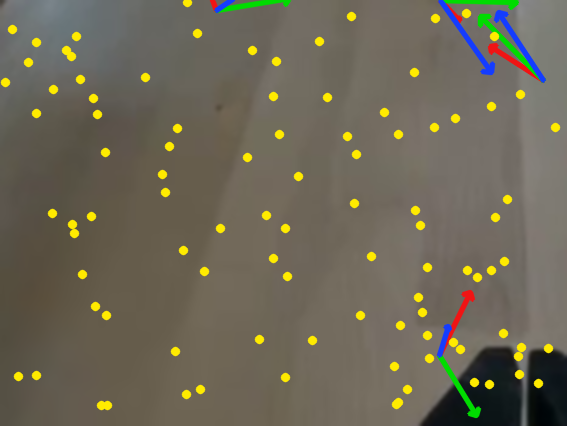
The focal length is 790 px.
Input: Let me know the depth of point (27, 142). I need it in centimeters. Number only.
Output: 38.4
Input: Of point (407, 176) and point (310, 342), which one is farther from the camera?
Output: point (407, 176)
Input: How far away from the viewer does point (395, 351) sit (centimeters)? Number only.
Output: 28.9
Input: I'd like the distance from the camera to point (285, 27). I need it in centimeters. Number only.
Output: 43.9
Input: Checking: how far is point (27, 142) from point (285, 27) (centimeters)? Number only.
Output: 14.3
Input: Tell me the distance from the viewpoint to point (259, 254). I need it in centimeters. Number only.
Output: 32.7
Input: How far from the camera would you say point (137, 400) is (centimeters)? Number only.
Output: 28.5
